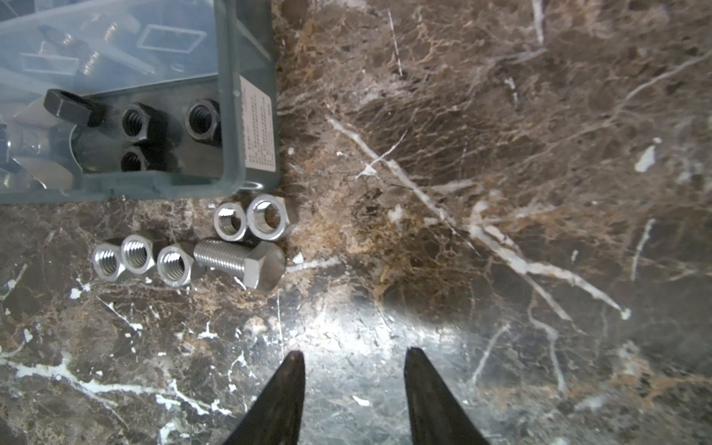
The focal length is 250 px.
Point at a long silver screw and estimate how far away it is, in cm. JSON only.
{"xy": [258, 266], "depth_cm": 12.6}
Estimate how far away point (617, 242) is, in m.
0.116
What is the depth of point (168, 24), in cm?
10.1
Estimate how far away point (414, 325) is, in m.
0.137
